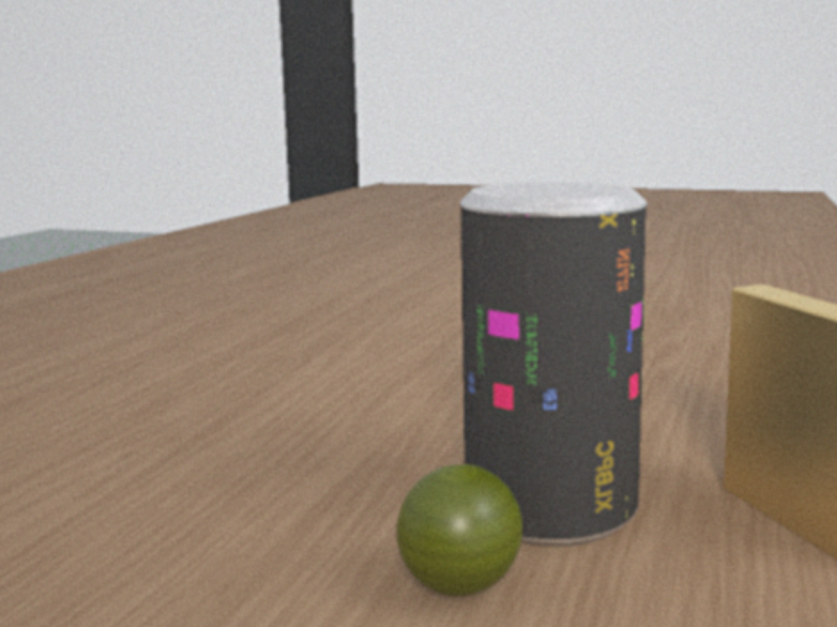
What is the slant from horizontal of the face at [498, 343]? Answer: about 90°
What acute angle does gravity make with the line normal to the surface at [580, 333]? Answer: about 90°
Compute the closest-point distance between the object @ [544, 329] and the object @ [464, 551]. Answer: about 1 centimeter
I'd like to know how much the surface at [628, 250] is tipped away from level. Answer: about 90°
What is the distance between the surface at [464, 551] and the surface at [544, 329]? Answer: about 7 centimeters
